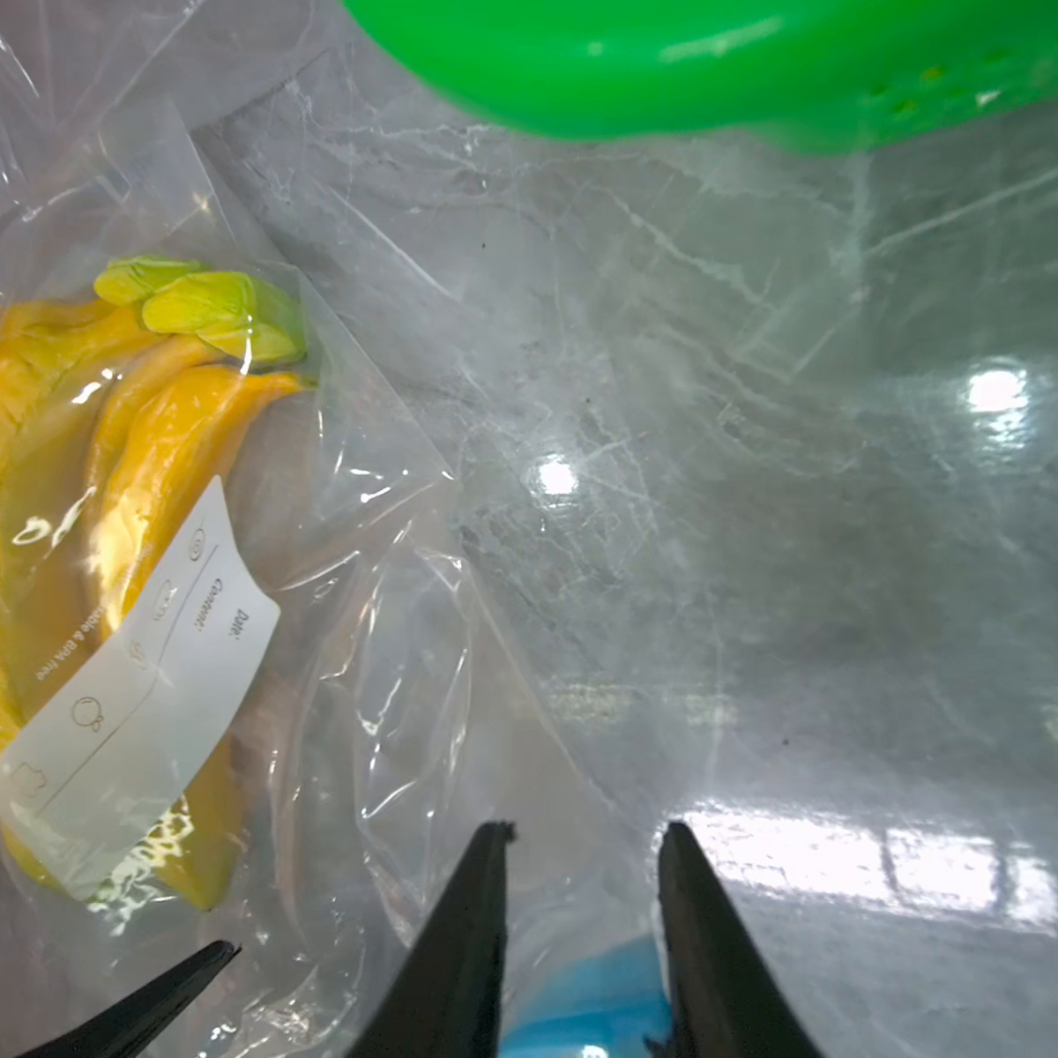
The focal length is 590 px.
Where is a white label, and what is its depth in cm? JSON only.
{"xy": [111, 751], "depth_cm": 18.1}
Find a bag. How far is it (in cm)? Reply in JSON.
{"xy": [175, 490], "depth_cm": 18.6}
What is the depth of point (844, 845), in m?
0.135
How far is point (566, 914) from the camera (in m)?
0.170
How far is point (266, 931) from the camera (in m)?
0.235
